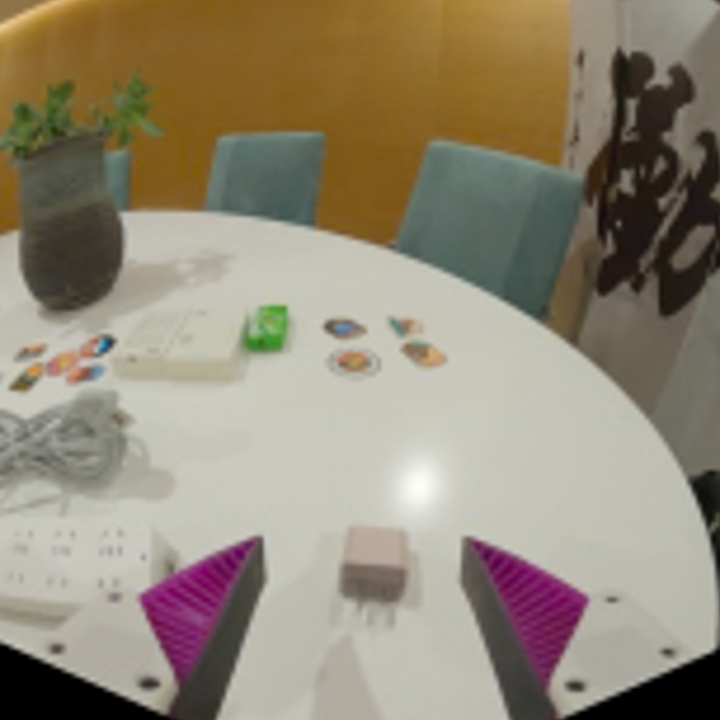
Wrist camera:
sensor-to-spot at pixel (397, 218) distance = 241.1 centimeters
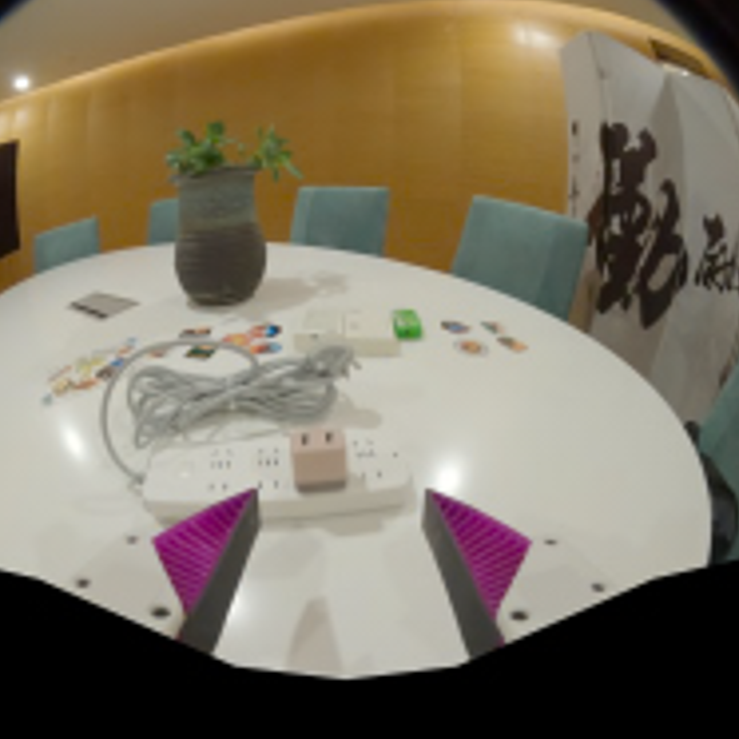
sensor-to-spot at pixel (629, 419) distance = 39.0 centimeters
